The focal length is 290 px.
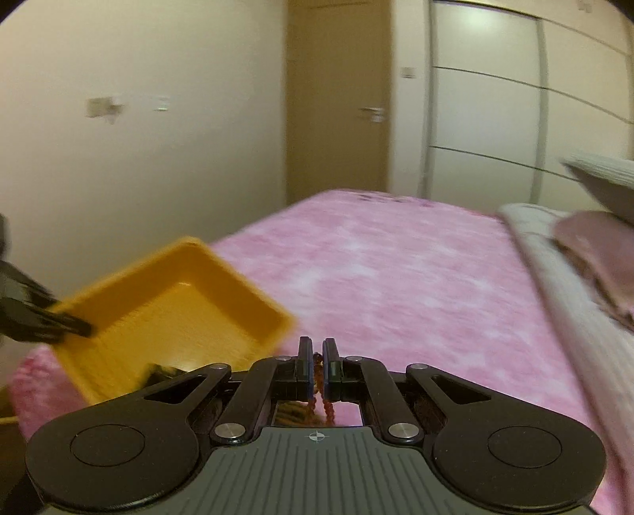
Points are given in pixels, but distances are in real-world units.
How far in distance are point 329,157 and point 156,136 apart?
1.35 metres

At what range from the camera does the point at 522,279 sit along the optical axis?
0.62 metres

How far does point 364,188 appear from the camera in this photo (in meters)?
2.20

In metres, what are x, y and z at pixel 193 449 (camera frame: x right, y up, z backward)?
(-0.025, -0.035, -0.048)

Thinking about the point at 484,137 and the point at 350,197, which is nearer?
the point at 350,197

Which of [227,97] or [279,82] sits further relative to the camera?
[279,82]

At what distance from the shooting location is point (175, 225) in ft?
5.04

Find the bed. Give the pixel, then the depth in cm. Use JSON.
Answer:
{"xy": [396, 285], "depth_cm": 59.5}

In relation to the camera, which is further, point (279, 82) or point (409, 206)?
point (279, 82)

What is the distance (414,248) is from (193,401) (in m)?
0.77

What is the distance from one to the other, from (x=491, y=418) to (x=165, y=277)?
414 millimetres

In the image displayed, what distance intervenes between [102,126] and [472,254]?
152.4cm

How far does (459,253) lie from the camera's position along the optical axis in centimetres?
75.1

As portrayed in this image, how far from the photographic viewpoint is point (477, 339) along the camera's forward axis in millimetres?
436

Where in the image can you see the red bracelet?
[318, 389]

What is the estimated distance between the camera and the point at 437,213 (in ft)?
3.54

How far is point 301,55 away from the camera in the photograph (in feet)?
6.23

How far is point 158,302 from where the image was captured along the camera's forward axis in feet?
1.23

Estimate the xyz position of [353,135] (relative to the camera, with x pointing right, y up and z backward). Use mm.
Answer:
(279, 1038, -2044)
